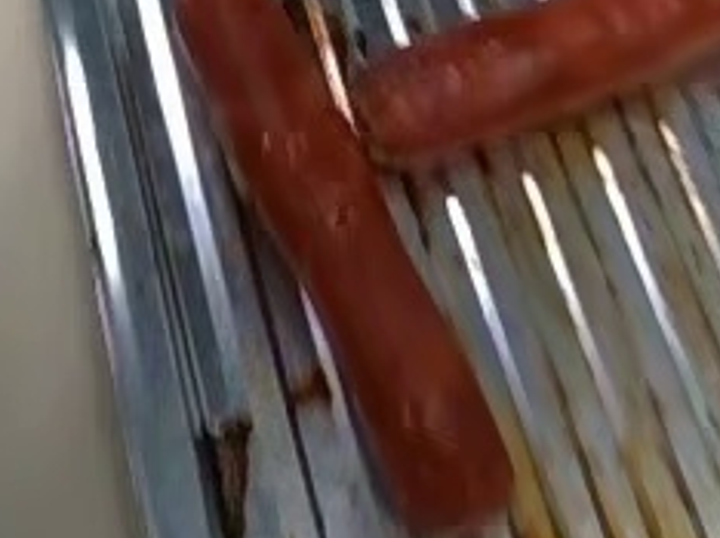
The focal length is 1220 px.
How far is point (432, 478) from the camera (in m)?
0.142
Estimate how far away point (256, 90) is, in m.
0.165
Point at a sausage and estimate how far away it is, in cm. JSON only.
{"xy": [306, 179], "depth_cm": 15.8}
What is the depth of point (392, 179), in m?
0.173
